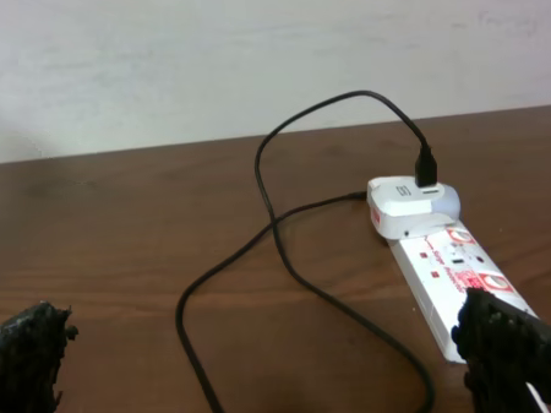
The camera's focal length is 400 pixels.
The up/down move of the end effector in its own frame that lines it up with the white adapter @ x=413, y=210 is 7.6cm down.
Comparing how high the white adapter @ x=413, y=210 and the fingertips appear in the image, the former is higher.
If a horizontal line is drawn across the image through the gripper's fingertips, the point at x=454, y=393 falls below it.
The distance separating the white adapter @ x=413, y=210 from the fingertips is 26.1cm.
